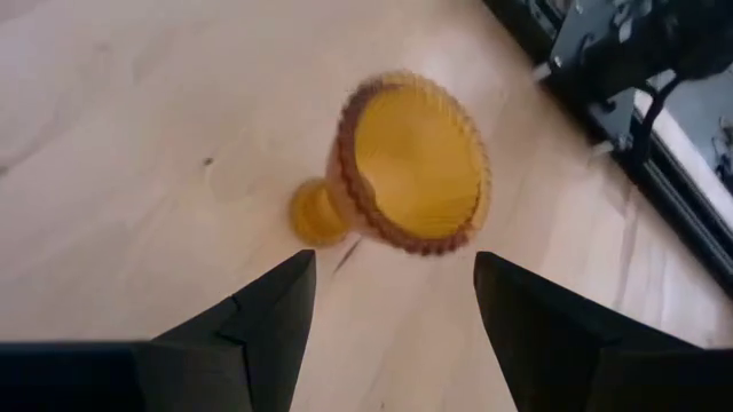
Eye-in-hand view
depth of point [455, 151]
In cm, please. Around 15.6cm.
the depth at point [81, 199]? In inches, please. Point [81, 199] sits about 6.0in away.
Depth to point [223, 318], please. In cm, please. The depth is 6.4cm.
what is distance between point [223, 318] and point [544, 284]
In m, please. About 0.067m apart.
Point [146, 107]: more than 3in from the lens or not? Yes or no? Yes
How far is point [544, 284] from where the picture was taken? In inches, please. Around 3.2in.
